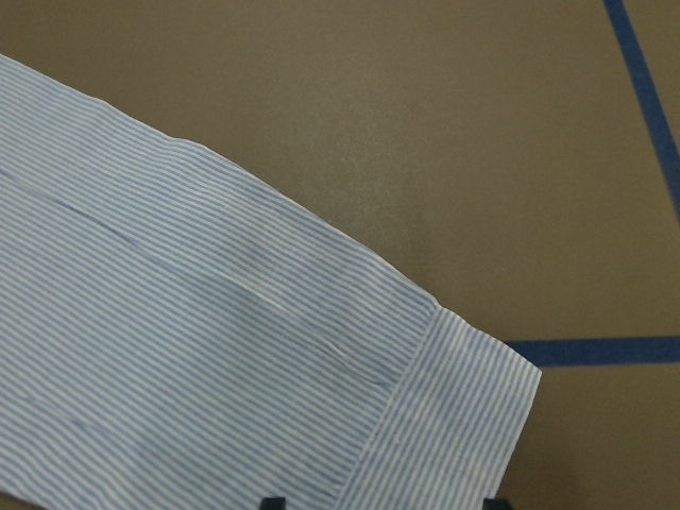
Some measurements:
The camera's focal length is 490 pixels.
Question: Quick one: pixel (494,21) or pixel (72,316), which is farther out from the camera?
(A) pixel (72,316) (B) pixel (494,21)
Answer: B

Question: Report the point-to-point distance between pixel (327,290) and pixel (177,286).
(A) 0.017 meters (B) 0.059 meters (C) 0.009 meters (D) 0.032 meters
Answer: B

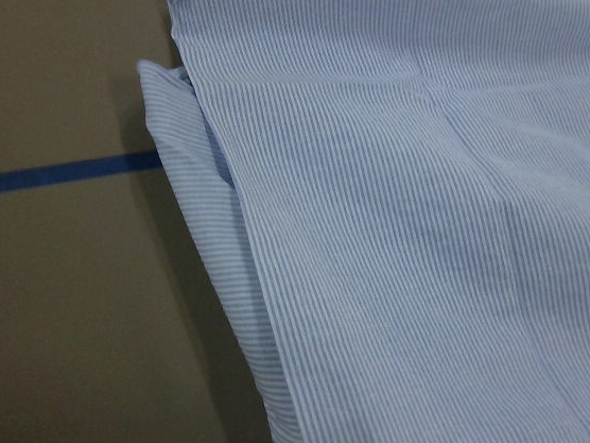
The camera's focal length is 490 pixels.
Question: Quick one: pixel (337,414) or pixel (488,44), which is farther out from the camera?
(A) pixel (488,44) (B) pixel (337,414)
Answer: A

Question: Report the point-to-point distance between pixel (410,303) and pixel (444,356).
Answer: 0.027 meters.

